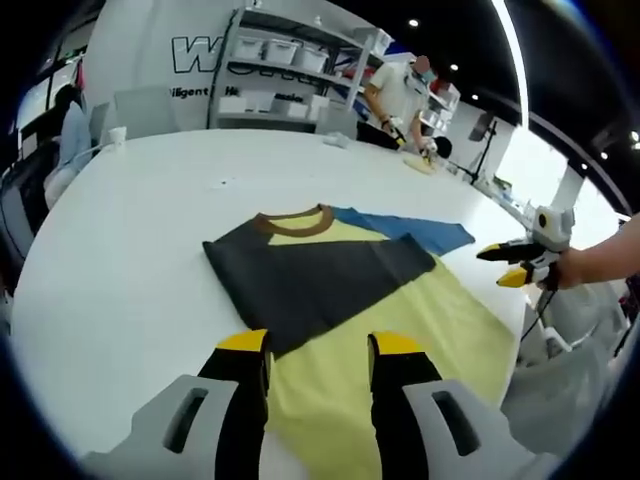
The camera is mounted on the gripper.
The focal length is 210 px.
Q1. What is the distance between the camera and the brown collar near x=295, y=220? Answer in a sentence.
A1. In camera coordinates, the brown collar near x=295, y=220 has a depth of 335 mm.

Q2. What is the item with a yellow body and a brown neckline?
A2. A shirt

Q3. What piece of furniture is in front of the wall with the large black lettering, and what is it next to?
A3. A metal shelving unit stands in front of the wall, next to the lettering.

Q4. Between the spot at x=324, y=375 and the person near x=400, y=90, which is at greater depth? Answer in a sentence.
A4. In this photo, of the spot at x=324, y=375 and the person near x=400, y=90, the more distant one is the person near x=400, y=90.

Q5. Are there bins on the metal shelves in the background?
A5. Yes

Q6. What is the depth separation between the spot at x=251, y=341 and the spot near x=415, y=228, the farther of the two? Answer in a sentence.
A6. Measured from the camera, the spot near x=415, y=228 sits behind the spot at x=251, y=341 by 347 mm.

